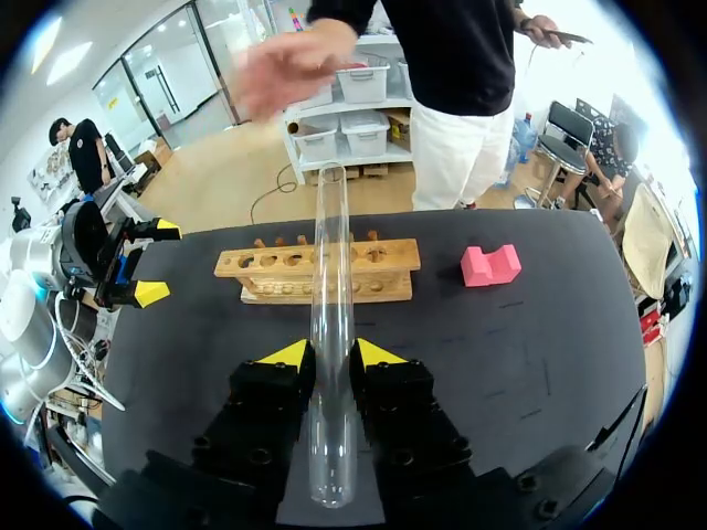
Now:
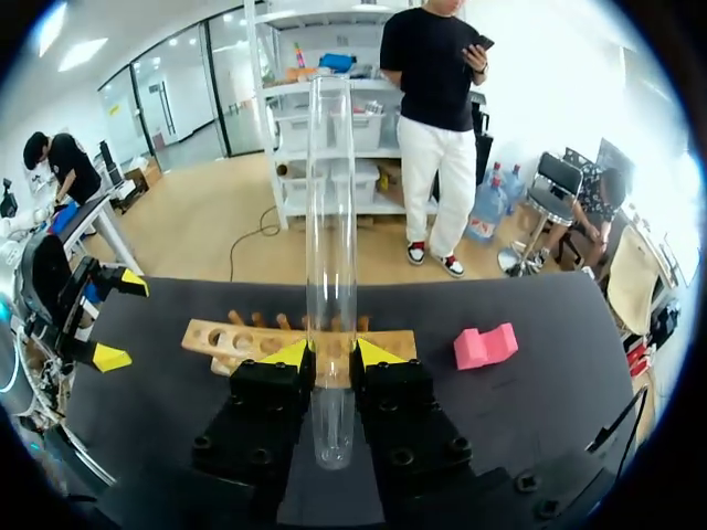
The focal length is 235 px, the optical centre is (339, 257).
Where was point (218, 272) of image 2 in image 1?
hidden
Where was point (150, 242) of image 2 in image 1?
[170, 216]
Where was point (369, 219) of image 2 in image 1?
[383, 167]
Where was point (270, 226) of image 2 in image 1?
[287, 184]
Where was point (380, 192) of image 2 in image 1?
[392, 142]
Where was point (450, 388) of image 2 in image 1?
[457, 304]
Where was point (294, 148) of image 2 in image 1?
[303, 106]
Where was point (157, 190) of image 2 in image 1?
[170, 167]
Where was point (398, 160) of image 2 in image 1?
[407, 110]
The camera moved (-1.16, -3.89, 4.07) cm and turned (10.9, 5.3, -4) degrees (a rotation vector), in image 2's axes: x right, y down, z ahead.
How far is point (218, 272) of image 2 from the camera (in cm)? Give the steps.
Same point in image 1: hidden, so can't triangulate
Estimated depth ≈ 145.8 cm
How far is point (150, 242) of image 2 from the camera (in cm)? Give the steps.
Same point in image 1: (170, 216)
Lens distortion: too large to triangulate
Estimated depth ≈ 173.4 cm
